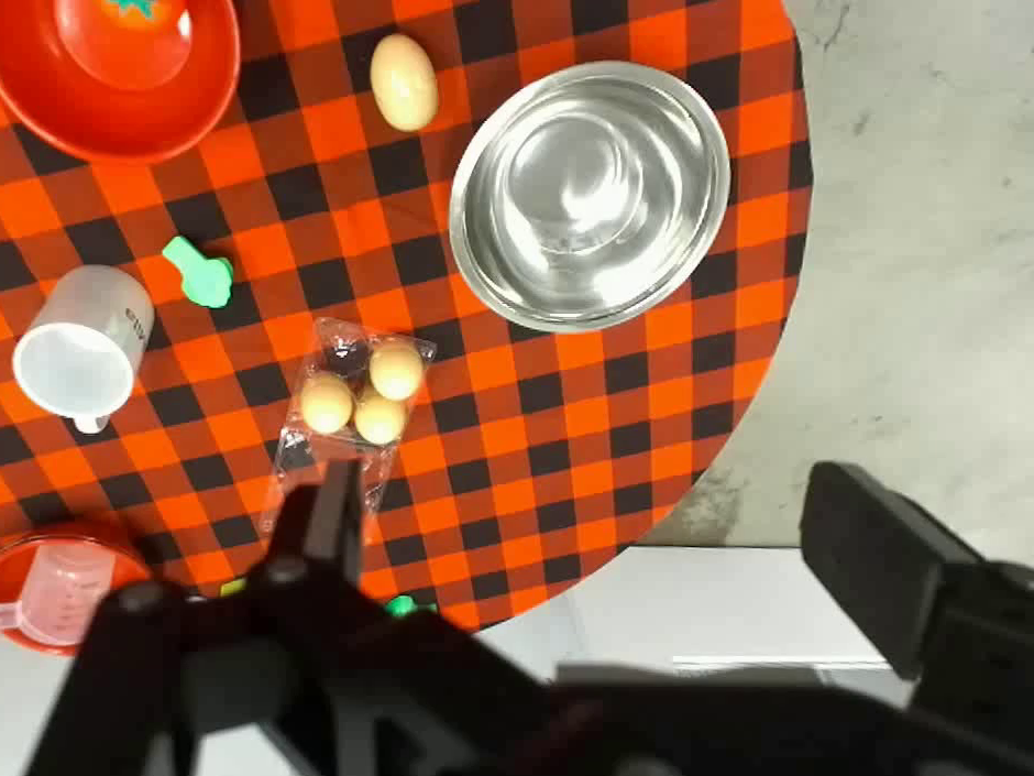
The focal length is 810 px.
[request] Held up at the same distance, which would hide a smaller area of the wall behind it, the tan toy egg at [395, 364] or the silver metal bowl at [590, 188]?
[reply] the tan toy egg
[request] Going from the top of the image toward the bottom, which do you get to later: the pale beige toy egg at [399, 69] or the tan toy egg at [395, 364]?
[reply] the tan toy egg
